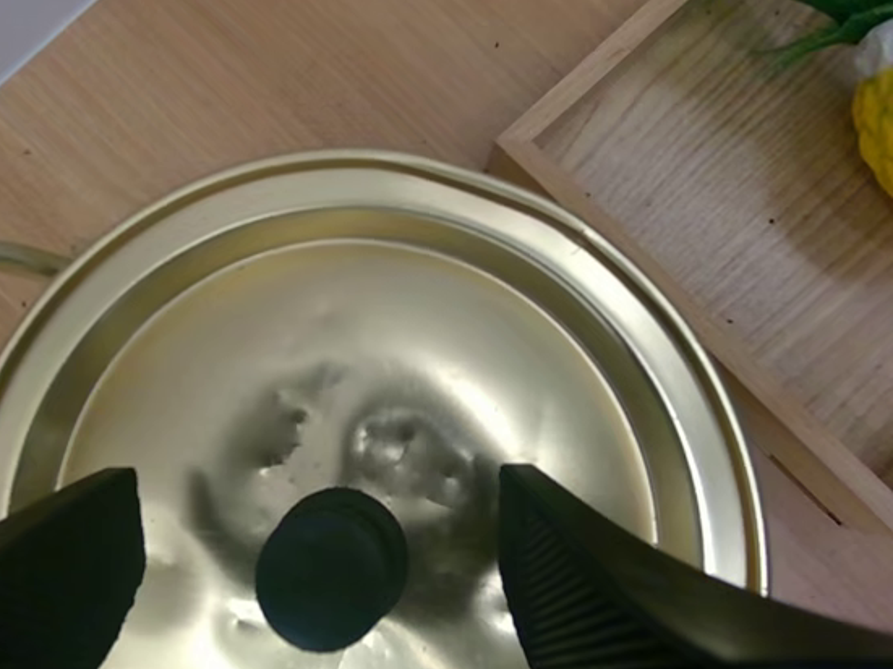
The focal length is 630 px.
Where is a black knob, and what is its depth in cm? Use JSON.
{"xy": [329, 567], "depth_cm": 10.6}
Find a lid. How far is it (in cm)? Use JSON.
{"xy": [391, 355], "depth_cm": 13.8}
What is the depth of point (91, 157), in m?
0.23
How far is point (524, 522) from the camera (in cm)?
10.2
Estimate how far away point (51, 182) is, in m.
0.23
